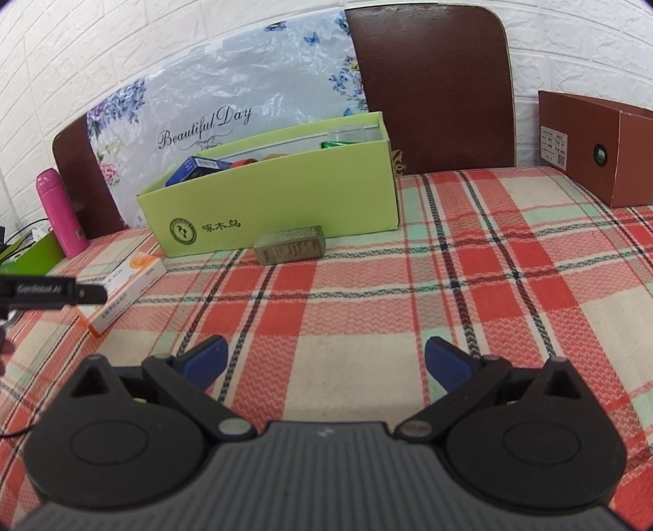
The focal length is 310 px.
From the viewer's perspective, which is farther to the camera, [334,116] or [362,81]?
[334,116]

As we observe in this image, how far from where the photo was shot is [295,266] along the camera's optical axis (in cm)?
27.4

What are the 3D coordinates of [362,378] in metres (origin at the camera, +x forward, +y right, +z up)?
(0.169, 0.021, -0.065)

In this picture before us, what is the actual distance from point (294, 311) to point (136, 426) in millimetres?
179

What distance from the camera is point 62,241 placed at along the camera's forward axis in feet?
1.529

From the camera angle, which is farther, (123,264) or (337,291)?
(123,264)

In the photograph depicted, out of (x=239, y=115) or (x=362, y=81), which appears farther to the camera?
(x=239, y=115)

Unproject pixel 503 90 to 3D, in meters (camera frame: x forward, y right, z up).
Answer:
(0.318, 0.240, 0.235)

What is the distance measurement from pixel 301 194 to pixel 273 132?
0.560 ft

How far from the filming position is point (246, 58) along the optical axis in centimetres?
33.8

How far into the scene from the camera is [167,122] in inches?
15.54

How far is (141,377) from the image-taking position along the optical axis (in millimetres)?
75

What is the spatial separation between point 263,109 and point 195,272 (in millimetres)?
238

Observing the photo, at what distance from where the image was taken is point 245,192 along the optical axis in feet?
0.913

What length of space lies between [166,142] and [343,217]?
0.335m

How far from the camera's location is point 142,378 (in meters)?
0.075

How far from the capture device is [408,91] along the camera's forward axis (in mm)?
345
